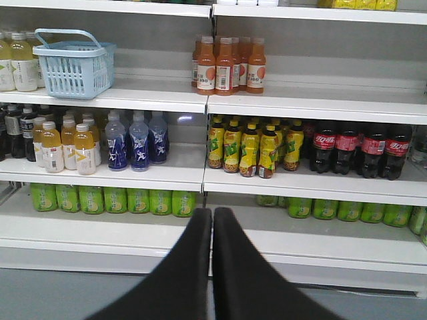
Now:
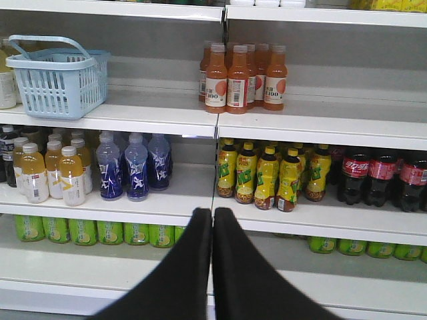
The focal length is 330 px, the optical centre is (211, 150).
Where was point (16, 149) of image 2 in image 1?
[36, 127]
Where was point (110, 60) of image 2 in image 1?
[116, 51]
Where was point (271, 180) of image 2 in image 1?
[253, 151]
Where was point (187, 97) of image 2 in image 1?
[182, 84]
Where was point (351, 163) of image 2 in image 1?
[320, 137]
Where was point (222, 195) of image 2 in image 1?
[212, 166]
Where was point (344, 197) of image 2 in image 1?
[315, 167]
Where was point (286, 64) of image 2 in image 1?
[265, 54]
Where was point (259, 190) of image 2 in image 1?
[243, 160]
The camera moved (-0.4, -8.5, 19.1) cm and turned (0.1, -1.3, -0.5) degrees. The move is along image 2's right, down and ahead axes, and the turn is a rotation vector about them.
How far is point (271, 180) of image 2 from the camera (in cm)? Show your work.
Same point in image 1: (253, 151)
Lens distortion: small
Corrected for the turn = (253, 151) rotated by (-0.1, 1.3, 0.5) degrees = (261, 152)
Shift in y = 152 − 180 = -28 px
Pixels from centre = 152 − 150 = 2 px
Depth = (focal length × move down − pixels from centre × move ahead) / shift = (330 × (-8.5) − 2 × 19.1) / (-28) = (-2805 − 38.2) / (-28) = -2843.2 / (-28) = 101.5 cm
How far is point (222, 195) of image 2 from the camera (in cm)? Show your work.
Same point in image 1: (212, 166)
Lens distortion: small
Corrected for the turn = (212, 166) rotated by (-0.1, 1.3, 0.5) degrees = (219, 167)
Shift in y = 167 − 195 = -28 px
Pixels from centre = 167 − 150 = 17 px
Depth = (focal length × move down − pixels from centre × move ahead) / shift = (330 × (-8.5) − 17 × 19.1) / (-28) = (-2805 − 324.7) / (-28) = -3129.7 / (-28) = 111.8 cm
